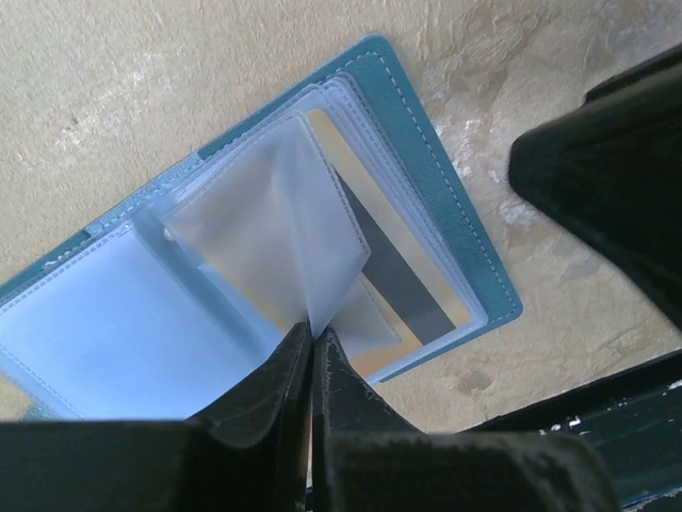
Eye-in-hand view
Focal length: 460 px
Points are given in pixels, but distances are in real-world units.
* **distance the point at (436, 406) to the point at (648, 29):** 14.3 centimeters
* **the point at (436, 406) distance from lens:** 18.3 centimeters
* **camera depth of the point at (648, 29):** 12.1 centimeters
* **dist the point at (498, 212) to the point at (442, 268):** 2.5 centimeters
